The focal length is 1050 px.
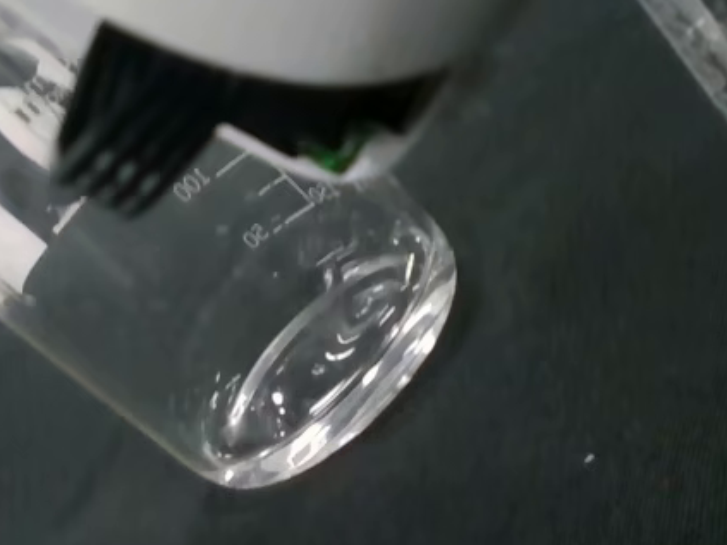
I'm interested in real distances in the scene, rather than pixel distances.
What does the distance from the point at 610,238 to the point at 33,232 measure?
0.107m

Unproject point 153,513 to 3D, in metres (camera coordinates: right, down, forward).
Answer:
(-0.040, 0.046, 0.207)

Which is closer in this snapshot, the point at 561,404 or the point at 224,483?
the point at 561,404

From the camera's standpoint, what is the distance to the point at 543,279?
0.544 feet

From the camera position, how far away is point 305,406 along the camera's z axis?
0.187 m

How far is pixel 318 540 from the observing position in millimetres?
158

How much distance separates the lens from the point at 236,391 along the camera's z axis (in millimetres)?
208

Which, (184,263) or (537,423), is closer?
(537,423)

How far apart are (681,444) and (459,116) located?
142 mm

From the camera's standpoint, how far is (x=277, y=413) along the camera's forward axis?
0.191 meters

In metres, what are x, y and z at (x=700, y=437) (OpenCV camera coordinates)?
(0.038, 0.019, 0.117)

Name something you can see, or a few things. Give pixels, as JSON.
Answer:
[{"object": "beaker", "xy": [299, 327]}]

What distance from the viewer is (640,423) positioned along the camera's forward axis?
12.5 centimetres

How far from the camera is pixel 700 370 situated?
0.408ft

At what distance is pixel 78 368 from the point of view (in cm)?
19.2

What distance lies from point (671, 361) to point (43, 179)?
12.7cm

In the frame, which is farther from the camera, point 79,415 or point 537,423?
point 79,415

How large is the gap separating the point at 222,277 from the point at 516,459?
0.308 feet
